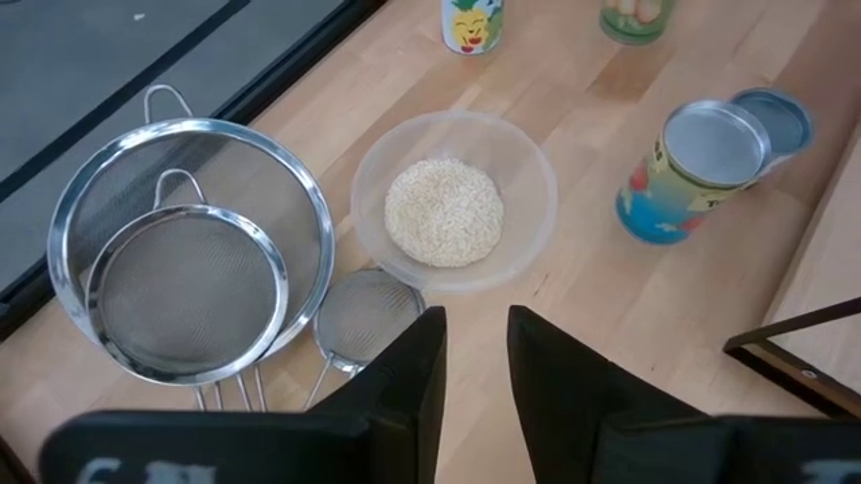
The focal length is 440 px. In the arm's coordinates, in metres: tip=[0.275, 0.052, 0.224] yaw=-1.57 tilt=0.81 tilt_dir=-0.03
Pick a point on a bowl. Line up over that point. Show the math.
Bowl: pixel (471, 136)
Going straight down, the gripper lands at: (441, 414)
Error right in the picture ~ 0.026 m
Error up in the picture ~ 0.218 m
Picture right, in the arm's axes = (cos(yaw), sin(yaw)) = (cos(-1.57), sin(-1.57)) = (0.001, -1.000)
Picture up, in the arm's axes = (-sin(yaw), cos(yaw)) = (1.000, 0.001)
Move = error right * picture right + error up * picture up = 0.026 * (0.001, -1.000) + 0.218 * (1.000, 0.001) = (0.218, -0.026) m
Goal = tip + move = (0.275, 0.052) + (0.218, -0.026) = (0.493, 0.026) m
Distance to move = sqrt(0.218**2 + (-0.026)**2) = 0.220 m
Lined up before the move (within 0.02 m)? 0.220 >= 0.02, so no
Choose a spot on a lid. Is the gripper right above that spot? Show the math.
Lid: pixel (716, 136)
Going straight down, the gripper lands at: (441, 414)
Error right in the picture ~ 0.183 m
Error up in the picture ~ 0.164 m
Picture right, in the arm's axes = (cos(yaw), sin(yaw)) = (cos(-1.57), sin(-1.57)) = (0.001, -1.000)
Picture up, in the arm's axes = (-sin(yaw), cos(yaw)) = (1.000, 0.001)
Move = error right * picture right + error up * picture up = 0.183 * (0.001, -1.000) + 0.164 * (1.000, 0.001) = (0.164, -0.183) m
Goal = tip + move = (0.275, 0.052) + (0.164, -0.183) = (0.439, -0.131) m
Distance to move = sqrt(0.164**2 + (-0.183)**2) = 0.246 m
Lined up (within 0.02 m)? 0.246 >= 0.02, so no
